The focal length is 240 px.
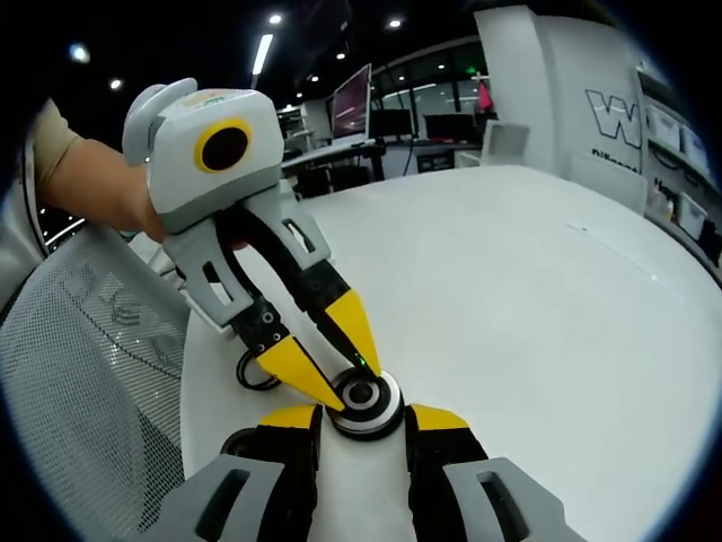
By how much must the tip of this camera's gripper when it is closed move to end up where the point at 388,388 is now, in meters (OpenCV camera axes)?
(0.009, -0.007, -0.007)

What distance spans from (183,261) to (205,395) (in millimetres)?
114

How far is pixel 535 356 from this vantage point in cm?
13.5

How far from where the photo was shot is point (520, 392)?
117 mm

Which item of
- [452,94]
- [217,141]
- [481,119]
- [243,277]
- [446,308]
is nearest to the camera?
[217,141]

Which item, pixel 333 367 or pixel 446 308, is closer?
pixel 333 367

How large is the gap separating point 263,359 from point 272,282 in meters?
0.175

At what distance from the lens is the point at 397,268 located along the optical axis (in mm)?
247

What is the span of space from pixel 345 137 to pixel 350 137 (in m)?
0.041

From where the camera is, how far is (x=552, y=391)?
0.360 feet

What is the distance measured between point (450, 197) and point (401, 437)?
1.437ft

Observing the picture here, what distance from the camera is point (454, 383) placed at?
135mm

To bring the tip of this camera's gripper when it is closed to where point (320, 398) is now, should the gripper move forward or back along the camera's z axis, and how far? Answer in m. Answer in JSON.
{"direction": "back", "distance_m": 0.021}

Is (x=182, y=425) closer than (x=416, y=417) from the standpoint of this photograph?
No

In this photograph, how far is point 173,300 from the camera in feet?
0.767

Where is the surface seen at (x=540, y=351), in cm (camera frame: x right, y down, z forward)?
(13.1, 4.8, 13.6)

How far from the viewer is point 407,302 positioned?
7.99 inches

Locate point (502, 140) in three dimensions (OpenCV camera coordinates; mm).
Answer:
(961, -1012, 1217)

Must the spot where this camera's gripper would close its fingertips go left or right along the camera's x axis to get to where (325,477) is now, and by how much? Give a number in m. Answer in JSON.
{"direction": "left", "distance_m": 0.025}

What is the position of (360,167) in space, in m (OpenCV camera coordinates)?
(-0.033, -1.182, 2.163)

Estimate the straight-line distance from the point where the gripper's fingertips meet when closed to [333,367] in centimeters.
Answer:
4.2

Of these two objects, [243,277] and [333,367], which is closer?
[243,277]

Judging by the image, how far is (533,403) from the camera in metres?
0.108

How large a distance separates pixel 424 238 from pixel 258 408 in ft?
0.851

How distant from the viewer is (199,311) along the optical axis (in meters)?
0.096

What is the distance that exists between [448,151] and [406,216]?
5.909ft

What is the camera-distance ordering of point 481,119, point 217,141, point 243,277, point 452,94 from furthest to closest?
point 452,94, point 481,119, point 243,277, point 217,141
